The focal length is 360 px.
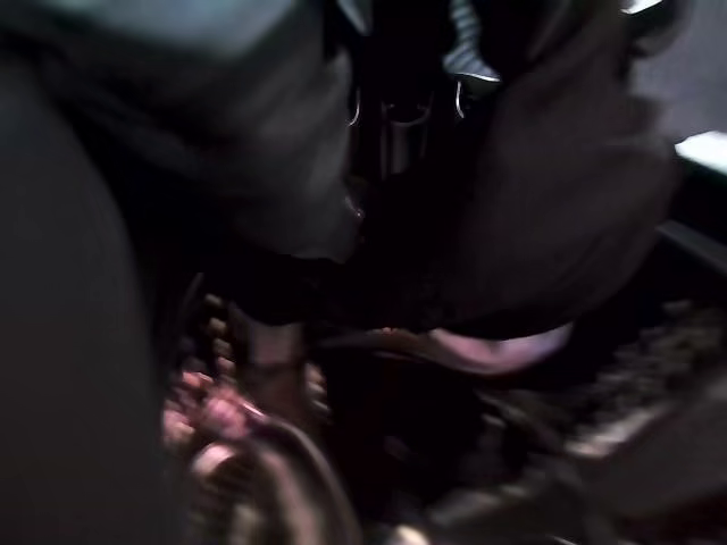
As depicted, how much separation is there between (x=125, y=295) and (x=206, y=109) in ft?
0.14

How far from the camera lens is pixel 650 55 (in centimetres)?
11.7

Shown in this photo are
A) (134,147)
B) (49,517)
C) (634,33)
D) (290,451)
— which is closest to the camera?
(49,517)

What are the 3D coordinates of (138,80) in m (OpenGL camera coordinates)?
(-0.040, 0.040, -0.068)

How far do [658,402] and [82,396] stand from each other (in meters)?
0.18

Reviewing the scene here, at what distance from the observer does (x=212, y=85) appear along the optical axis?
71 mm

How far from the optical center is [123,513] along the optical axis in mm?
67

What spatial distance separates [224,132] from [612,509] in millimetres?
171

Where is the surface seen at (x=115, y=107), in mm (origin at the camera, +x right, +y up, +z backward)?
(-45, 35, -69)

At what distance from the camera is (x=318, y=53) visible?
8.2cm

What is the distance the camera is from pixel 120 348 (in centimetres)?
6.8

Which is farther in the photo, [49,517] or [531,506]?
[531,506]

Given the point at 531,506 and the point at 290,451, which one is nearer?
the point at 531,506

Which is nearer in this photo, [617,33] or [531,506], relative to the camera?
[617,33]

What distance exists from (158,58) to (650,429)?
0.582 feet

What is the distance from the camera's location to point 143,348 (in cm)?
7.9

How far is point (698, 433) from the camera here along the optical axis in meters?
0.12

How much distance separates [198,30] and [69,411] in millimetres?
71

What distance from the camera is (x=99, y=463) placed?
65 millimetres

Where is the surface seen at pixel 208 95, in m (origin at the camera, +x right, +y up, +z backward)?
(-0.028, 0.039, -0.073)

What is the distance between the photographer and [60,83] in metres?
0.06

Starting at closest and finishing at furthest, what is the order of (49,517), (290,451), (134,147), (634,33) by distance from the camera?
(49,517) < (134,147) < (634,33) < (290,451)
